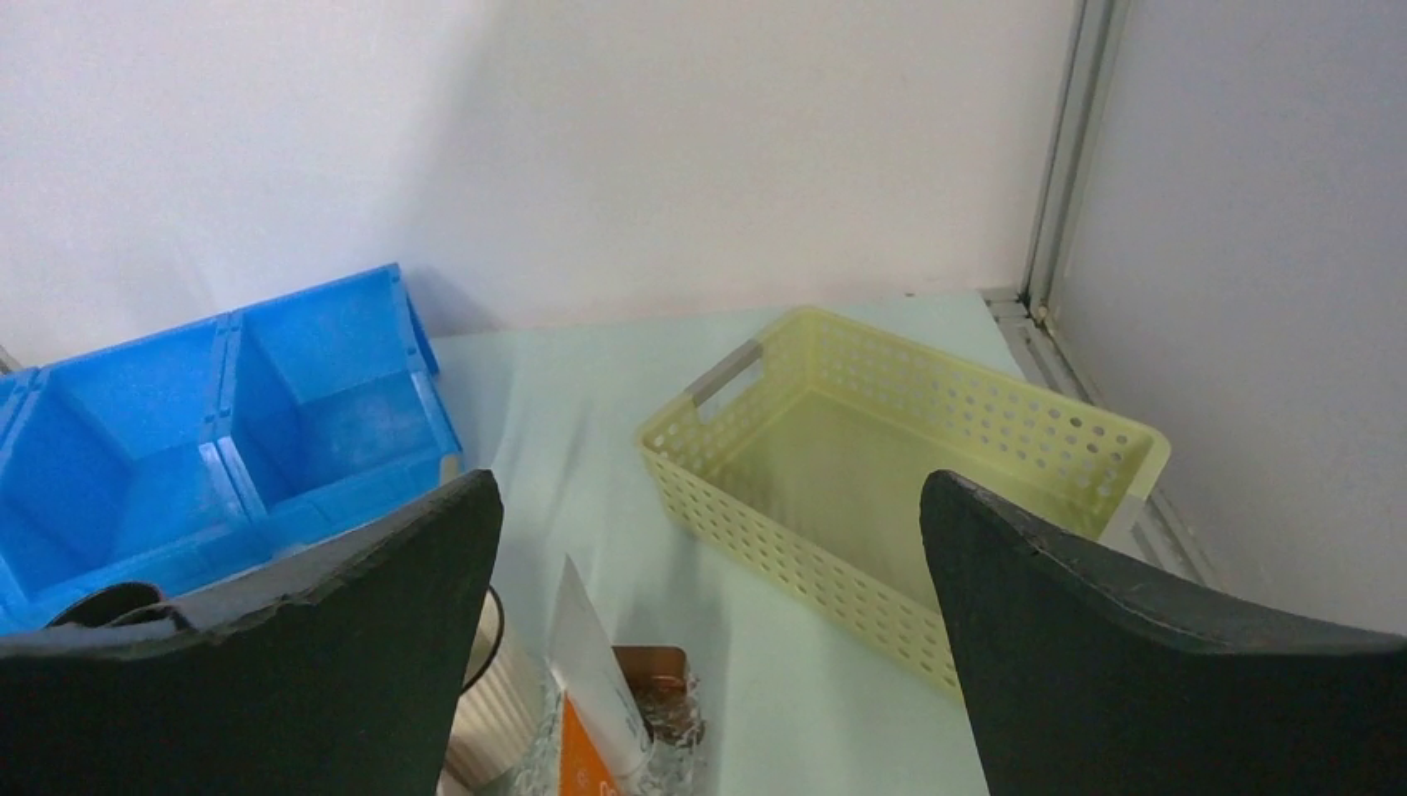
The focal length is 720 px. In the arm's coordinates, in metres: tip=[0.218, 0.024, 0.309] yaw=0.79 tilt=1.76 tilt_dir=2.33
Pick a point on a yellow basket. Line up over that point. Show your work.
Yellow basket: at (798, 443)
Spot straight below the gripper: below the picture
Gap right in the picture ≈ 0.032 m
Gap up in the picture ≈ 0.326 m
Picture right, in the arm's axes = (cos(yaw), sin(yaw)) = (cos(0.79), sin(0.79)) = (0.704, 0.710)
Picture up, in the arm's axes = (-sin(yaw), cos(yaw)) = (-0.710, 0.704)
Move = gap right × picture right + gap up × picture up = 0.032 × (0.704, 0.710) + 0.326 × (-0.710, 0.704) = (-0.209, 0.252) m
New position = tip + move = (0.218, 0.024) + (-0.209, 0.252) = (0.009, 0.276) m
Distance to move = √((-0.209)² + 0.252²) = 0.327 m
Lined up to begin with (within 0.02 m)? 0.327 ≥ 0.02, so no
